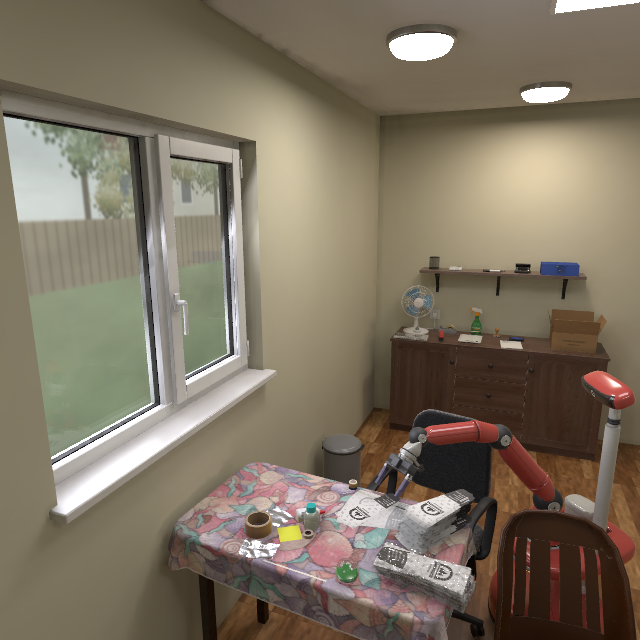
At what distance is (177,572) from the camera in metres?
1.892

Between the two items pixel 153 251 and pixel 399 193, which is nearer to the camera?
pixel 153 251

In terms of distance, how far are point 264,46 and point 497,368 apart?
8.853 ft

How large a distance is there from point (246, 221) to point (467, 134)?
92.86 inches

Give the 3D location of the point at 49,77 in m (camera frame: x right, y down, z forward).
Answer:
(-0.669, -0.599, 1.224)

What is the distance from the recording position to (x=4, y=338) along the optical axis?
3.827ft

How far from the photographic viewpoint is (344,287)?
11.577 feet

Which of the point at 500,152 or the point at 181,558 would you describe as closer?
the point at 181,558

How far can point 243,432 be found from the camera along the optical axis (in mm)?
2296

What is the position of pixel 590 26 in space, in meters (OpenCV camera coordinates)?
(1.110, -1.205, 2.032)

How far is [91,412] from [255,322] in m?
2.048

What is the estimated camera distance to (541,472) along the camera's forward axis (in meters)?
2.007

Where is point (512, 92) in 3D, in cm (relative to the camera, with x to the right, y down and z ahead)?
(125.3, -148.1, 322.4)

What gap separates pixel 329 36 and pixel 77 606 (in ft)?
7.532

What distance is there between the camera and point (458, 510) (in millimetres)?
1697

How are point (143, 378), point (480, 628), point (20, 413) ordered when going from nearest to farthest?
point (20, 413), point (480, 628), point (143, 378)

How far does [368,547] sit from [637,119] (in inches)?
136.37

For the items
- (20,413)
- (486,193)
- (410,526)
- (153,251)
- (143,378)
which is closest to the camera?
(20,413)

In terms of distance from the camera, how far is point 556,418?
3.646 metres

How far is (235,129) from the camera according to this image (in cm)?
203.3

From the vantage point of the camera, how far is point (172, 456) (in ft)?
5.928

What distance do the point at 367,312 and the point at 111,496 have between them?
288.9 centimetres

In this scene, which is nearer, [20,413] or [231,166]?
[20,413]
